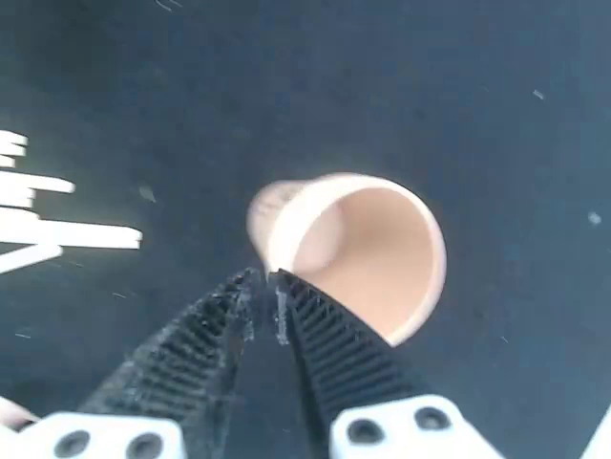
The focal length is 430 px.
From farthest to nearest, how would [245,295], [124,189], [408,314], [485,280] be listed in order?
[485,280] → [124,189] → [408,314] → [245,295]

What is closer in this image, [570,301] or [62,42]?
[62,42]

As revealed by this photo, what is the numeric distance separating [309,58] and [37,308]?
8.18 inches

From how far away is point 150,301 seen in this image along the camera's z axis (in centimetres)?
25.4

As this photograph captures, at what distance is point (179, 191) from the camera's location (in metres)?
0.249

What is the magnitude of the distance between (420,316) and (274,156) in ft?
0.413

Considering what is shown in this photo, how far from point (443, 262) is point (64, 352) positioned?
0.249 m

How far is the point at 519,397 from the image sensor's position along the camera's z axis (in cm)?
36.3

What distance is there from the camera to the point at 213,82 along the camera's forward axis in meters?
0.245

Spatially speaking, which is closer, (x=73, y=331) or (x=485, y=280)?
(x=73, y=331)

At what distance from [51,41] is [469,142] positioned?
261 mm

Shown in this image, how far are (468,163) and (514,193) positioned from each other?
0.160ft

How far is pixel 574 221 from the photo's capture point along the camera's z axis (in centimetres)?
35.0

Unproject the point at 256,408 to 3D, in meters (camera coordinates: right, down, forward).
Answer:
(-0.029, 0.122, 0.287)

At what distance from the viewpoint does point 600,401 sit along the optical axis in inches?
15.70

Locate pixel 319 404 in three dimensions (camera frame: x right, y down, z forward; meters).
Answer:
(0.004, 0.035, 0.085)

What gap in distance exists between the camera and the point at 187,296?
0.856ft

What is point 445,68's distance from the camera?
0.949ft

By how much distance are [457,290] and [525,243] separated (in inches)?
2.67

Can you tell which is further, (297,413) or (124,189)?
(297,413)

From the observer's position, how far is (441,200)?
0.306m

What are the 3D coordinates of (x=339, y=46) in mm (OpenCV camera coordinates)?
(24, -107, 264)

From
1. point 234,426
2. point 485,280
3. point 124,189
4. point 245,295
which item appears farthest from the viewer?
point 485,280
